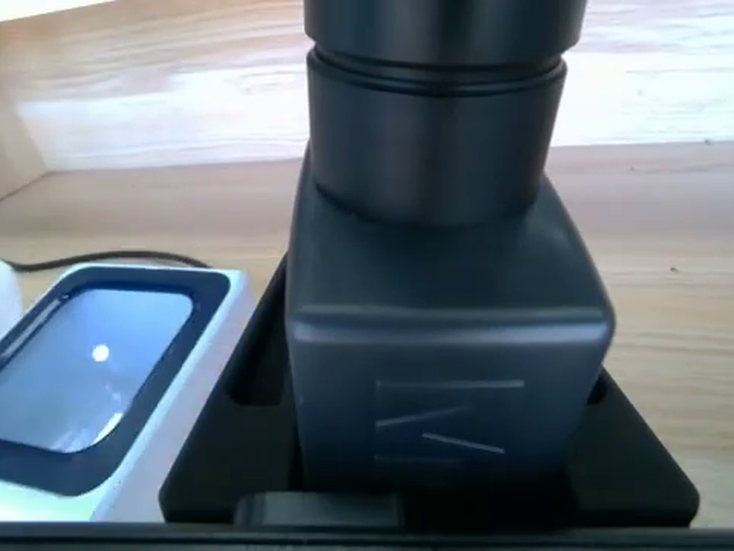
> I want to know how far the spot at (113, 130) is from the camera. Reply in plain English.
From the lens, the spot at (113, 130) is about 0.529 m away.
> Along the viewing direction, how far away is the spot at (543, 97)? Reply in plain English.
The z-distance from the camera to the spot at (543, 97) is 0.062 m.
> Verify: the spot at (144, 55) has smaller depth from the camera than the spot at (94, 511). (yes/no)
No.
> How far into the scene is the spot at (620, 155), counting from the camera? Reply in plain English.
Seen from the camera, the spot at (620, 155) lies at a depth of 0.392 m.
